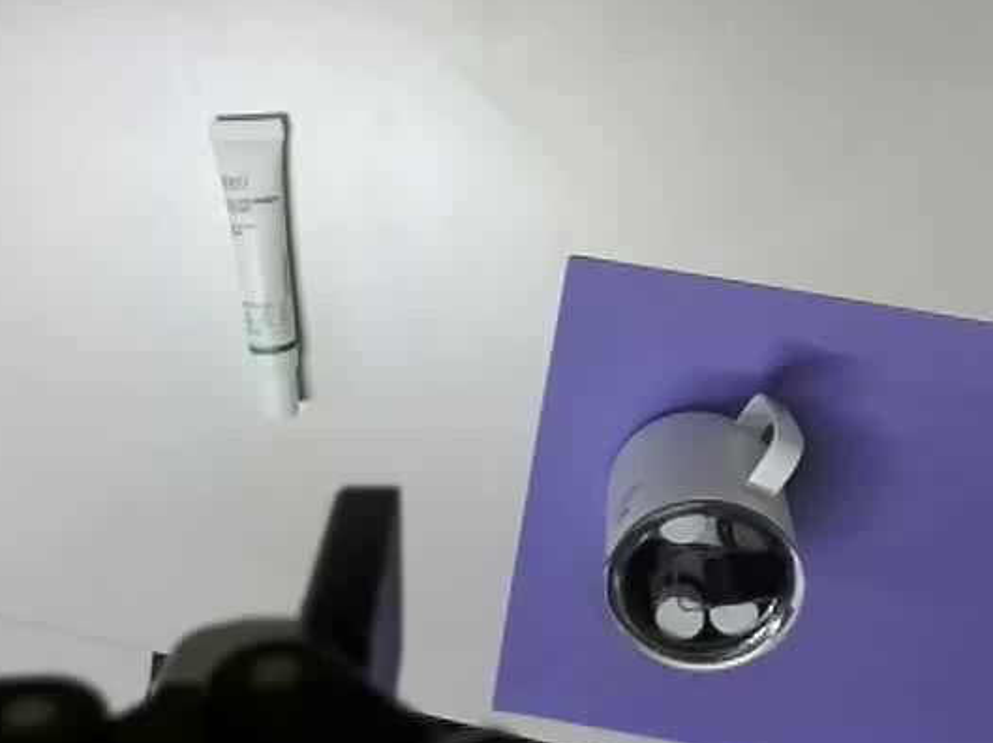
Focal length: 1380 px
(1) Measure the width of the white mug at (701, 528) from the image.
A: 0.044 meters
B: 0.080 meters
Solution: B
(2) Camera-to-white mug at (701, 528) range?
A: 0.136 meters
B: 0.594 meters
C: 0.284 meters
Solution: B
